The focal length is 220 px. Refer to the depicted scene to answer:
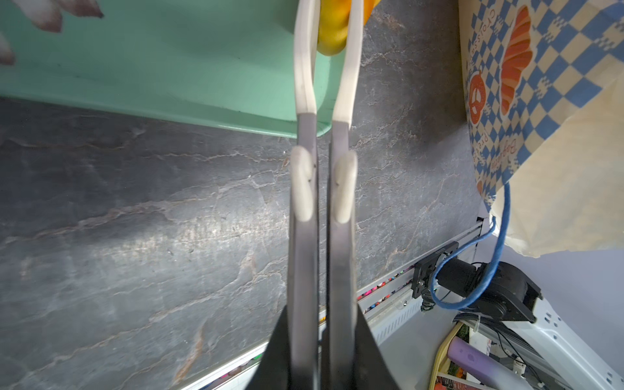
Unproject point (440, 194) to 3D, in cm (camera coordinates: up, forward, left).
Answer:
(-0.4, 40.7, -23.1)

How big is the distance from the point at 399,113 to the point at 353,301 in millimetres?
251

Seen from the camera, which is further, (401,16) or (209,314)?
(401,16)

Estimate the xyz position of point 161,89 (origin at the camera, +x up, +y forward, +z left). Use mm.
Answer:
(52, 119, 84)

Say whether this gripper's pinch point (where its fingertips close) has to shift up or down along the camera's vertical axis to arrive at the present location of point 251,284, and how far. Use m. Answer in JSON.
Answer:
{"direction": "down", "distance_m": 0.022}

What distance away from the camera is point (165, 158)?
12.9 cm

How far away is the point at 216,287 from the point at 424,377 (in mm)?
717

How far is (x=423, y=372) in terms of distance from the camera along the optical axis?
0.595 m

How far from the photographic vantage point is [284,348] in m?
0.068

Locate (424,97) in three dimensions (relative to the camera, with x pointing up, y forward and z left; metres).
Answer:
(0.120, 0.297, -0.147)

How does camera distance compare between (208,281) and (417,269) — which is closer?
(208,281)

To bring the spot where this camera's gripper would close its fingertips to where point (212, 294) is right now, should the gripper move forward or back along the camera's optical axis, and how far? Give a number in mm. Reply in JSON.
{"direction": "forward", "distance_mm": 72}

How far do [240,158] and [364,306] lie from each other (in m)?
0.276

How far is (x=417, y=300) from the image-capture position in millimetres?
448

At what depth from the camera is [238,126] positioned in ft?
0.442

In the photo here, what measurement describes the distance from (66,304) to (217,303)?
82mm

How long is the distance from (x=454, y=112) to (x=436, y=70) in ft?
0.313

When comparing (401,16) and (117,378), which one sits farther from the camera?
(401,16)

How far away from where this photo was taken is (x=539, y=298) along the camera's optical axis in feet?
1.199

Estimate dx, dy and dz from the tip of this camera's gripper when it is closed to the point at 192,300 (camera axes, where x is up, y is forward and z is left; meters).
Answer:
(-0.022, 0.064, 0.088)

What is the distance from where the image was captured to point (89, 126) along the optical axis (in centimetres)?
10.7

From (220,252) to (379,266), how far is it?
23.3cm

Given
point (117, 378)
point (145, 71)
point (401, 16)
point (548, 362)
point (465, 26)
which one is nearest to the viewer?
point (145, 71)

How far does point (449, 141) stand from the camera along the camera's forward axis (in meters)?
0.382

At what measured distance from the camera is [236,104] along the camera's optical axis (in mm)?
144

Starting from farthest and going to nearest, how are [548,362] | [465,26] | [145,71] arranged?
[548,362], [465,26], [145,71]

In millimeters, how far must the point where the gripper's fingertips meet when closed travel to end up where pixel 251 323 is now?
130
